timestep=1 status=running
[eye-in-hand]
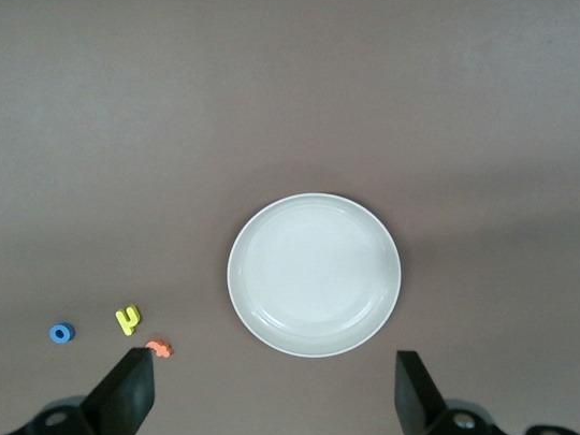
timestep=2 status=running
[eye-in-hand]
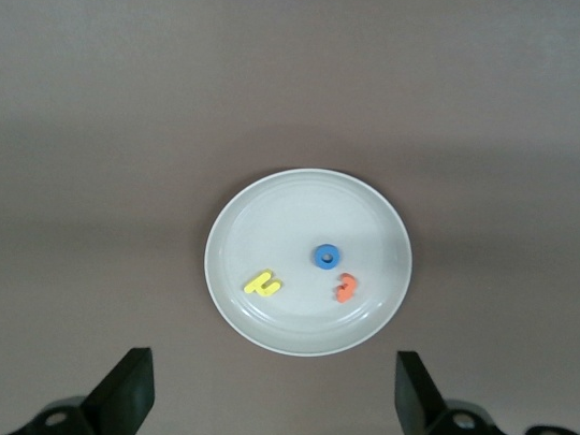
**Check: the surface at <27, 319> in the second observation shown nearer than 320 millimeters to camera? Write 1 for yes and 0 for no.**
0

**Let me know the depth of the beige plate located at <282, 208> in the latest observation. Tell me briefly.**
About 402 millimeters.

